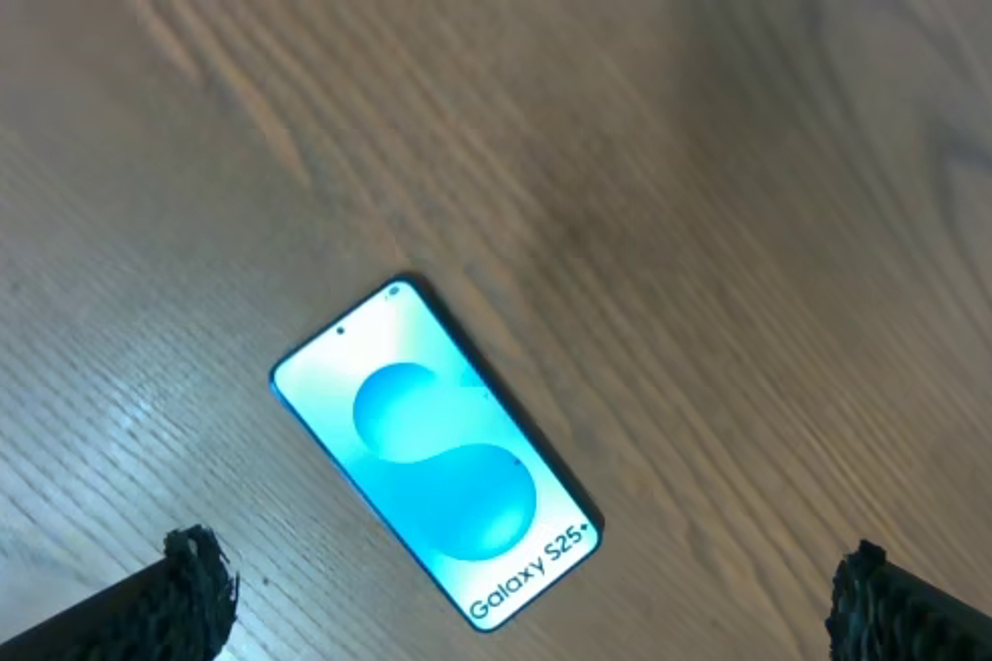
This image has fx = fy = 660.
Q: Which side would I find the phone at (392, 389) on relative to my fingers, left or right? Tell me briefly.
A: Left, I think.
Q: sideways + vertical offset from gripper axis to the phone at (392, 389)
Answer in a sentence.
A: Shift 0.060 m left and 0.064 m down.
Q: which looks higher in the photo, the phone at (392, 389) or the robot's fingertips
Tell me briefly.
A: In the photo, the phone at (392, 389) appears higher than the robot's fingertips.
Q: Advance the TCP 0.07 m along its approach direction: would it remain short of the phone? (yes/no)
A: yes
